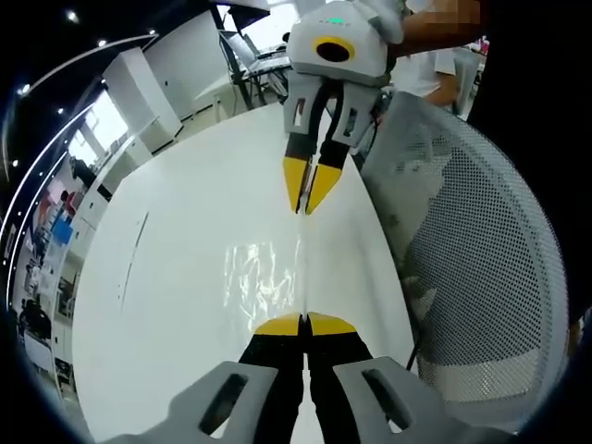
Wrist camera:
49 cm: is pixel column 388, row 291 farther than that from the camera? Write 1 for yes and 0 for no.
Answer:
0
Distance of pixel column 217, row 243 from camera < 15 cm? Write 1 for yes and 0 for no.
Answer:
0
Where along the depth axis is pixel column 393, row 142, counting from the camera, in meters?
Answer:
Close to 0.256 m.
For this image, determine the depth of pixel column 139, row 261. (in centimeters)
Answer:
It's 36.0 cm away.
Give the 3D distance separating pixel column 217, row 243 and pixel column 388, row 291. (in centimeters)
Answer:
28.5 cm
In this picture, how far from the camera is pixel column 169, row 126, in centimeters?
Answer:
Close to 301.7 cm.
